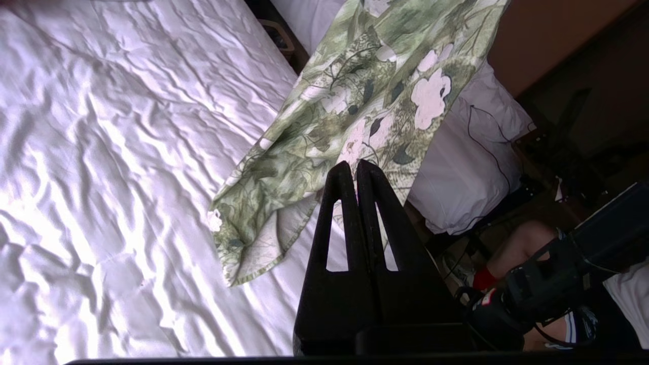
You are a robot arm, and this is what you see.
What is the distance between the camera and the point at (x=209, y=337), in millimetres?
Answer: 501 mm.
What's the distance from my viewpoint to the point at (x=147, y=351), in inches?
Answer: 17.8 in.
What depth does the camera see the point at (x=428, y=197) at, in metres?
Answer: 1.395 m.
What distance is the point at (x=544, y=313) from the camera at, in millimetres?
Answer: 505 mm.
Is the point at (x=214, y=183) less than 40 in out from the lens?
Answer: Yes.
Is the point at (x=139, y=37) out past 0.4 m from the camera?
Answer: Yes.
